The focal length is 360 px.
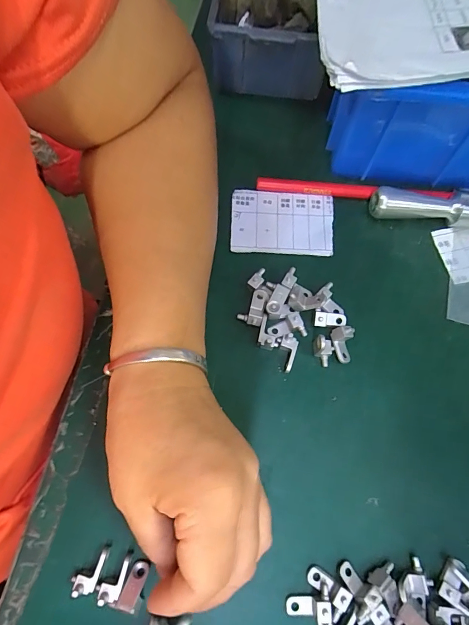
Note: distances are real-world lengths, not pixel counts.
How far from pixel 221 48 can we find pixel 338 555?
367 mm

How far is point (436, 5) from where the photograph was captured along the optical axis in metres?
0.224

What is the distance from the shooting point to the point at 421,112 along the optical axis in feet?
0.748

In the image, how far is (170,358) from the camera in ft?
0.592

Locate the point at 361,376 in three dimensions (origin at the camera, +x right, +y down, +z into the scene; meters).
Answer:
(0.086, 0.044, 0.241)

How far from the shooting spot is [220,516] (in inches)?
5.50

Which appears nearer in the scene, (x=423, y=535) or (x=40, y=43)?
(x=40, y=43)

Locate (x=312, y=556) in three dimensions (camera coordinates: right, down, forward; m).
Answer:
(0.045, 0.142, 0.200)

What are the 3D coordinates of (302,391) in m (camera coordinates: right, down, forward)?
(0.045, 0.053, 0.236)

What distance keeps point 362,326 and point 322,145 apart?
0.155 metres

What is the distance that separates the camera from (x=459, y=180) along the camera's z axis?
286mm

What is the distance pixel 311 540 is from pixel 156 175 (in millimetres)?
226

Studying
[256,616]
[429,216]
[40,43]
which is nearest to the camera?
[40,43]

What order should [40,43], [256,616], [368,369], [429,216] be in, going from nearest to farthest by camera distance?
[40,43]
[256,616]
[368,369]
[429,216]

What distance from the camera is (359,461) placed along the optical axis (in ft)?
0.719

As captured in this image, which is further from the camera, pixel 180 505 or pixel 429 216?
pixel 429 216

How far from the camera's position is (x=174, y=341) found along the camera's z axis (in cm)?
18.5

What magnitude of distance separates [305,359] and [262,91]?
0.240m

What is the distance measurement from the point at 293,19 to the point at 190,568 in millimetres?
359

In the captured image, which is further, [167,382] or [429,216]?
[429,216]

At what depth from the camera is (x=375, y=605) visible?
18.3 centimetres

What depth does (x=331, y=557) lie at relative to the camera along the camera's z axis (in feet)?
0.656

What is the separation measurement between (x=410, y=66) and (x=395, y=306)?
5.59 inches
